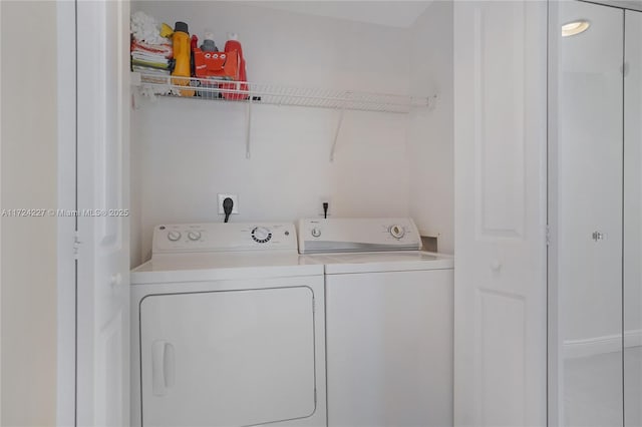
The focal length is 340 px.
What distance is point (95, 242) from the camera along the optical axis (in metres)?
0.83

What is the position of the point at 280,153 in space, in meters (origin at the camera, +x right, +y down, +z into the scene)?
(-0.25, -0.37, 2.14)

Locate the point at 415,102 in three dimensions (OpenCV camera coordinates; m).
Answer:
(0.61, -0.71, 2.21)

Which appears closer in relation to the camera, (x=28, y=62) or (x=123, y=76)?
(x=28, y=62)

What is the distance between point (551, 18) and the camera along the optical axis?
3.70ft

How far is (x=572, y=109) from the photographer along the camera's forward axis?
1118 mm

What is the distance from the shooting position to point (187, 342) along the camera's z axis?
1.29m

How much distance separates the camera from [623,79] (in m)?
1.02

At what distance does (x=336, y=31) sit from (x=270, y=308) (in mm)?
1821

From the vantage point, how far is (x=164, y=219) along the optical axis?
6.39 feet

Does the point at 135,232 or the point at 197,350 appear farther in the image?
the point at 135,232

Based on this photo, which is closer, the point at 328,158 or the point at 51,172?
the point at 51,172

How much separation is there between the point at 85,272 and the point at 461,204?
1.33 meters

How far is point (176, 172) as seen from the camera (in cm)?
197

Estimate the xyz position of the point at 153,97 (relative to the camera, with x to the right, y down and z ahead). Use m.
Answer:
(-0.92, -0.64, 1.89)

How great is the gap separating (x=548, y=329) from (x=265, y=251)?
130 cm

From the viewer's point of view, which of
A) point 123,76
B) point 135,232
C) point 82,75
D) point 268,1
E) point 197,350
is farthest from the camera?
point 268,1

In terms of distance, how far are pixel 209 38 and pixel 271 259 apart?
1235 millimetres

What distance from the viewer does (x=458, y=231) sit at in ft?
4.88

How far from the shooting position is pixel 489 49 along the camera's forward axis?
1.33m

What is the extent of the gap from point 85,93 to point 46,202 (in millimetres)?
268

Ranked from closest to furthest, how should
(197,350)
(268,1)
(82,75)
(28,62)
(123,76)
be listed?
(28,62) → (82,75) → (123,76) → (197,350) → (268,1)

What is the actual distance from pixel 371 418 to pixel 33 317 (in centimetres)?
131
